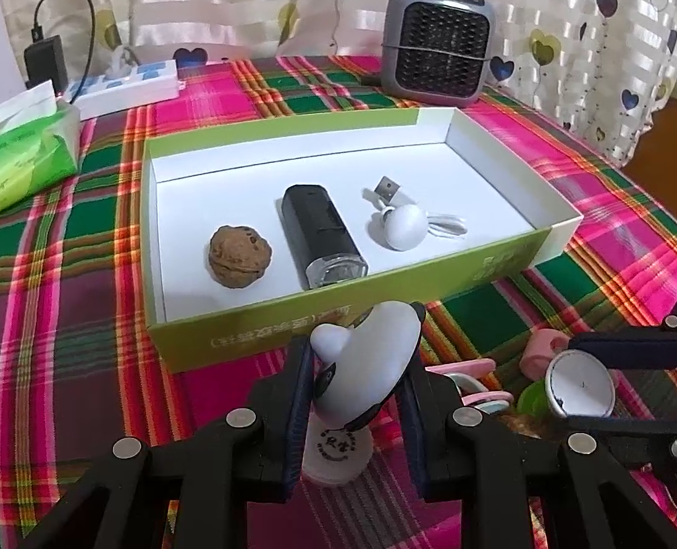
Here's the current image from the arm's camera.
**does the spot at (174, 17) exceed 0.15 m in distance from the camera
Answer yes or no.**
Yes.

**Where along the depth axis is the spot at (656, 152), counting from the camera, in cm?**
Approx. 70.1 cm.

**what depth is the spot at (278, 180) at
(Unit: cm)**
Approx. 24.5 cm.

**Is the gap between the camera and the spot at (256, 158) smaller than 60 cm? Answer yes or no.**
Yes.

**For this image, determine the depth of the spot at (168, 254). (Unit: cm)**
Approx. 19.1 cm.

